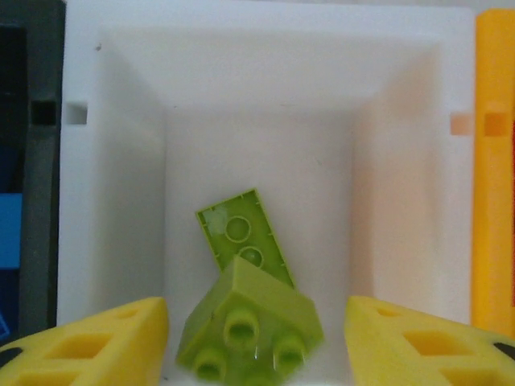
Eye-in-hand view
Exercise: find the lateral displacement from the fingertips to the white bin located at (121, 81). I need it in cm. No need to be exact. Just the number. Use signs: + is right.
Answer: -5
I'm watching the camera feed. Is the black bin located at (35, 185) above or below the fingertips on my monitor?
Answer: above
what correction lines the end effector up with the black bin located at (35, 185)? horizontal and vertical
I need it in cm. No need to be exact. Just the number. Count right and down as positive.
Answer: -6, -4
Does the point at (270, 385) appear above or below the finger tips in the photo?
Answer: below
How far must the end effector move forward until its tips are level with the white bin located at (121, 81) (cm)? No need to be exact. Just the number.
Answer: 5
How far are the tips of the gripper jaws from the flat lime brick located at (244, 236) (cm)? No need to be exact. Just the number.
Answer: 6
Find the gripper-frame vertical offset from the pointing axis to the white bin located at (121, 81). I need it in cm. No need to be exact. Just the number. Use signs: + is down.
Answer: -6
